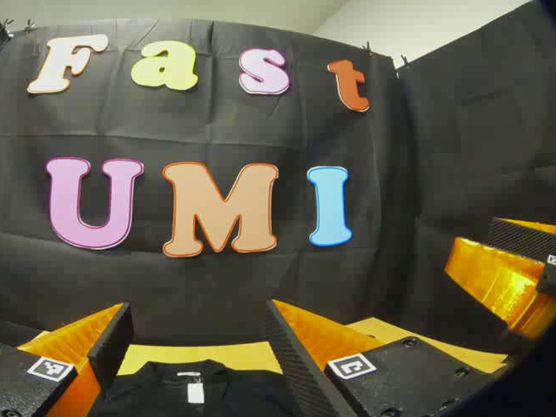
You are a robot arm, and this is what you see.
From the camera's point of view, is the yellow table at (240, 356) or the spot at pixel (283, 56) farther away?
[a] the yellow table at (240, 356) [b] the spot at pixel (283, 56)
b
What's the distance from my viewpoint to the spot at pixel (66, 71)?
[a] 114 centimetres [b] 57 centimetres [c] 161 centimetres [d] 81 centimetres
b
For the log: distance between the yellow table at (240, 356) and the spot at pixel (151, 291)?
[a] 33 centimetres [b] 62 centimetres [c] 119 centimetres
a
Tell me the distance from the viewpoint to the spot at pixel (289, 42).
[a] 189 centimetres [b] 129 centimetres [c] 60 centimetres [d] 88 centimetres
d
